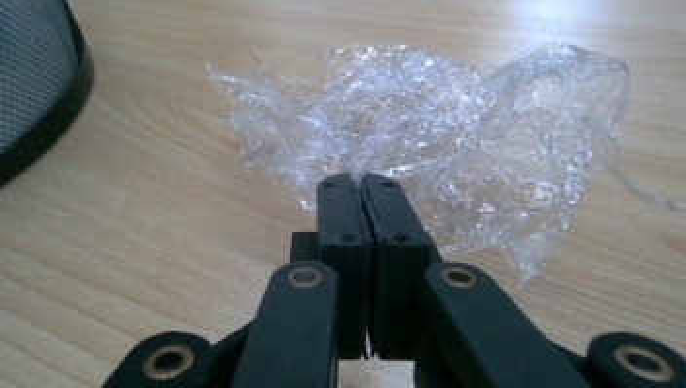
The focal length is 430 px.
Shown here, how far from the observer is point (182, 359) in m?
0.057

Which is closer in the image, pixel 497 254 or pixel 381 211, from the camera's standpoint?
pixel 381 211

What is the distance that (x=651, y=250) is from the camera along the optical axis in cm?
16.8

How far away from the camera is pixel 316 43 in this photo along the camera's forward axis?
0.258m

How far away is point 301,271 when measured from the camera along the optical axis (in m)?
0.074

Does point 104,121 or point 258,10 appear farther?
point 258,10

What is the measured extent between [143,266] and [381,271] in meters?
0.124

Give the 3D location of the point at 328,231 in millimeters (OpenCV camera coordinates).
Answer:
(-3, 7, 84)

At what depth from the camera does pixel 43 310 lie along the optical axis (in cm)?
15.6

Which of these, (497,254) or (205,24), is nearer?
(497,254)

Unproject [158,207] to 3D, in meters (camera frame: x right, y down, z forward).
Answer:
(-0.082, 0.006, 0.185)

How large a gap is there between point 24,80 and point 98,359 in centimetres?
13.5

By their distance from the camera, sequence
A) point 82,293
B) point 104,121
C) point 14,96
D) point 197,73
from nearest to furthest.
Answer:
point 82,293, point 14,96, point 104,121, point 197,73

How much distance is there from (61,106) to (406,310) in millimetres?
216

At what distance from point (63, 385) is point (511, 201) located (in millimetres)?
162

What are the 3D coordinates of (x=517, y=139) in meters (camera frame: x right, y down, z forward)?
(0.059, -0.019, 0.147)

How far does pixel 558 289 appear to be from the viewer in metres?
0.158

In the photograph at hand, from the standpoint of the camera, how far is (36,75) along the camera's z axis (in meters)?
0.193

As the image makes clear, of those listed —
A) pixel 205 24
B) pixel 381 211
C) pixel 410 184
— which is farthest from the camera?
pixel 205 24

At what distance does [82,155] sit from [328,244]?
18.3 centimetres

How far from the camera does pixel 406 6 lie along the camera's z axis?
283 mm

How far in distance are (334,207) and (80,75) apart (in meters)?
0.208

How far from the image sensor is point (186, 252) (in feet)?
0.560
